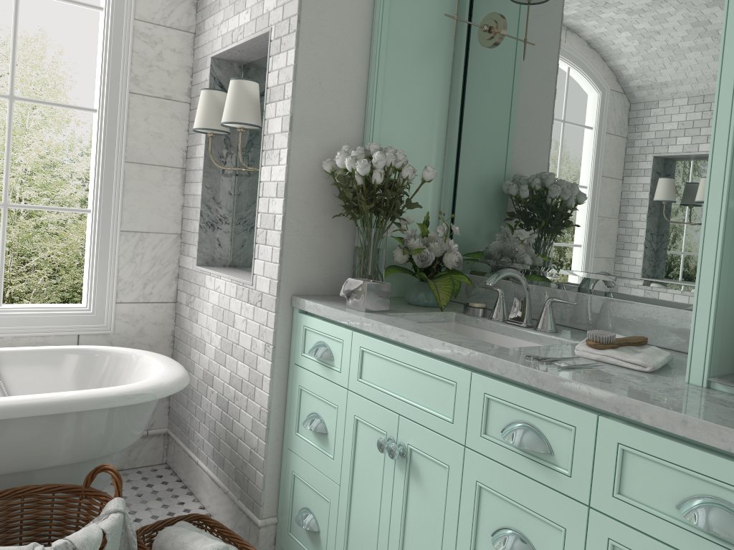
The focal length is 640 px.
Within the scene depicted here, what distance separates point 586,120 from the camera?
2.33m

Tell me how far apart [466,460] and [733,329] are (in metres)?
0.76

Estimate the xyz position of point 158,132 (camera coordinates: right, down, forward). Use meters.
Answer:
(-1.13, -0.63, 3.44)

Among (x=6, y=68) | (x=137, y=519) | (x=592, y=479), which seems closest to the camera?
(x=592, y=479)

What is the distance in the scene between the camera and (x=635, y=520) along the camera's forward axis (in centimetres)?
134

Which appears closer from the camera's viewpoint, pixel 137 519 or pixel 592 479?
pixel 592 479

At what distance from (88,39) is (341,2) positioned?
6401 mm

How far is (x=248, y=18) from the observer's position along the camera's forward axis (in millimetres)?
2921

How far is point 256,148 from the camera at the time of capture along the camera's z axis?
127 inches

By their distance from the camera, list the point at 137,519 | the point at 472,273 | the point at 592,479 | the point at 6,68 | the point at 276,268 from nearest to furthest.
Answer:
the point at 592,479, the point at 276,268, the point at 472,273, the point at 137,519, the point at 6,68

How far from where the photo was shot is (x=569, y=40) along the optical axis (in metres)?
2.41

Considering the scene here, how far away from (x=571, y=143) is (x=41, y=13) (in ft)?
24.1

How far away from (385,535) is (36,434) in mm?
1285

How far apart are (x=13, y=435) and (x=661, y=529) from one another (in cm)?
206

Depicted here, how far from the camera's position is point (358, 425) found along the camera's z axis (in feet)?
7.24

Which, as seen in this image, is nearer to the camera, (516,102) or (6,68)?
(516,102)

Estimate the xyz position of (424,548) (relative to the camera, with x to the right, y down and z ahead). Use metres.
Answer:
(0.17, 0.90, 1.90)

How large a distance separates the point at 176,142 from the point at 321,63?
1254 millimetres

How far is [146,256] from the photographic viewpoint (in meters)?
3.46

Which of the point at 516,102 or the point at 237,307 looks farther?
the point at 237,307

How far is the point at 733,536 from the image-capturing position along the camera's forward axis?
1154 millimetres

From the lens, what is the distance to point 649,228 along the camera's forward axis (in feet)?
6.93

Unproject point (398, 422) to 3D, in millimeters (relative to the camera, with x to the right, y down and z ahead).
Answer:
(99, 552, 2015)
